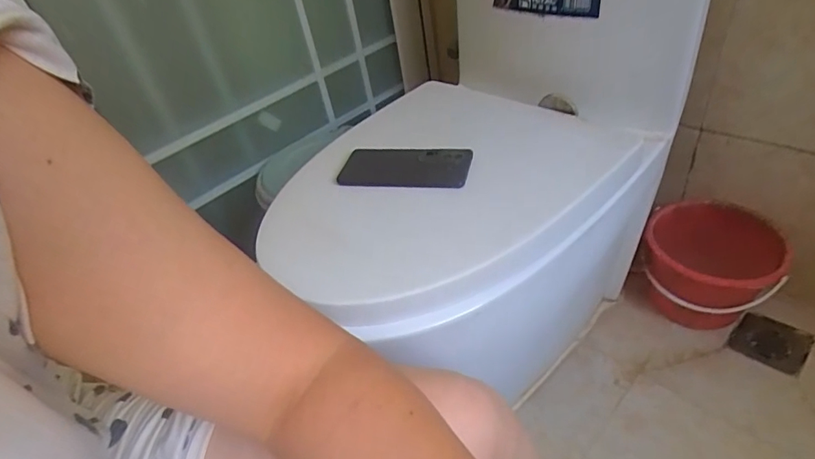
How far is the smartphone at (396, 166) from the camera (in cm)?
59.2
